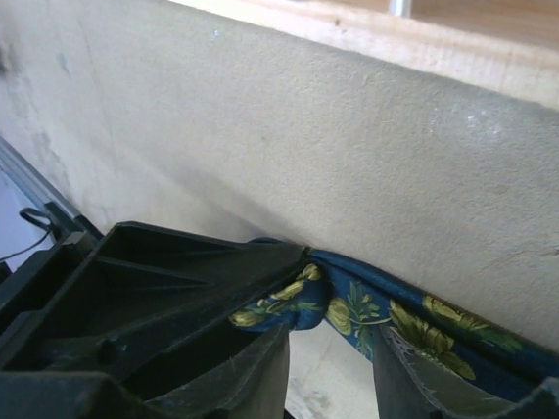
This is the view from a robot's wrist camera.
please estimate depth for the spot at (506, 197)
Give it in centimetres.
About 11 cm

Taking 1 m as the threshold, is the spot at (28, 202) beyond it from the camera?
No

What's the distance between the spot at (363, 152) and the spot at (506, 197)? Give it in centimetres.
About 5 cm

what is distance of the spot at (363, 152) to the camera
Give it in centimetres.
About 14 cm

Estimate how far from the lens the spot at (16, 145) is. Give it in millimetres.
About 585 mm

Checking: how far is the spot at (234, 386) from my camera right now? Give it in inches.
About 3 in

